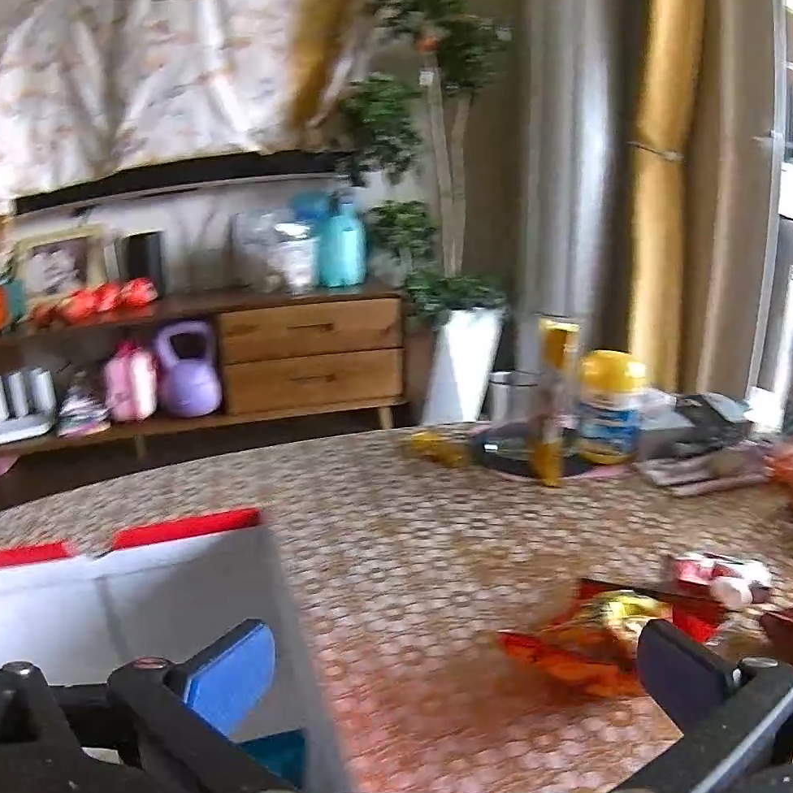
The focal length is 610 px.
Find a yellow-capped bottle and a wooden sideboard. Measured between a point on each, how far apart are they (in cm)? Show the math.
Yellow-capped bottle: pixel (614, 378), depth: about 56.5 cm
Wooden sideboard: pixel (293, 356), depth: about 156.3 cm
Difference across the image: about 63.3 cm
Depth difference = 156.3 - 56.5 = 99.8 cm
Total distance = sqrt(difference across the image^2 + depth difference^2) = sqrt(63.3^2 + 99.8^2) = 118.2 cm
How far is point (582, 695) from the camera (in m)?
0.333
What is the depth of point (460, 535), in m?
0.490
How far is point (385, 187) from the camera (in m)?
1.636
